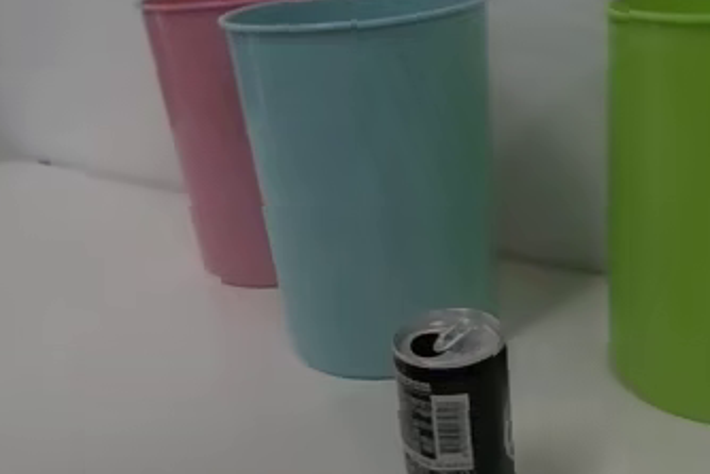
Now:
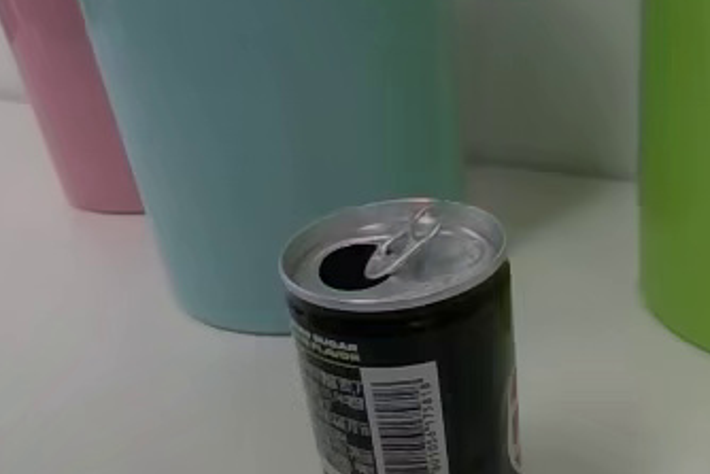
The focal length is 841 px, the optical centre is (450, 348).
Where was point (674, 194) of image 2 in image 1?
[623, 299]
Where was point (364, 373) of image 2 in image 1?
[432, 398]
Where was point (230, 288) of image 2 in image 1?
[335, 345]
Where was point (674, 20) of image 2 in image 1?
[620, 197]
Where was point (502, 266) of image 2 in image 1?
[503, 347]
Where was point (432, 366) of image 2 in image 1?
[466, 396]
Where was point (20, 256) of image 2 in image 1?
[177, 314]
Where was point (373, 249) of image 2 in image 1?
[437, 336]
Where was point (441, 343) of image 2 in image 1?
[470, 385]
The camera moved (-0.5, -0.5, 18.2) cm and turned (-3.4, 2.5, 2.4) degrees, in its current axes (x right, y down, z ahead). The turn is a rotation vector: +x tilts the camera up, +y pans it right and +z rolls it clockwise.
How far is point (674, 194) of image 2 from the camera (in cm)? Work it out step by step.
Same point in image 1: (623, 299)
Lens distortion: small
Without the rotation = (623, 299) rotated by (3.4, -2.5, -2.4) degrees = (583, 243)
Shift in x = 583 - 674 = -91 px
Pixels from centre = 583 - 450 = 133 px
Depth = (focal length * move right - pixels from centre * move ahead) / shift = (841 * (-0.5) - 133 * 18.2) / (-91) = (-420.5 - 2420.6) / (-91) = -2841.1 / (-91) = 31.2 cm
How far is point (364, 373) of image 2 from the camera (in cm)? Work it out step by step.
Same point in image 1: (432, 398)
Lens distortion: small
Without the rotation = (432, 398) rotated by (3.4, -2.5, -2.4) degrees = (396, 350)
Shift in x = 396 - 364 = 32 px
Pixels from centre = 396 - 450 = -54 px
Depth = (focal length * move right - pixels from centre * move ahead) / shift = (841 * (-0.5) - (-54) * 18.2) / 32 = (-420.5 - (-982.8)) / 32 = 562.3 / 32 = 17.6 cm
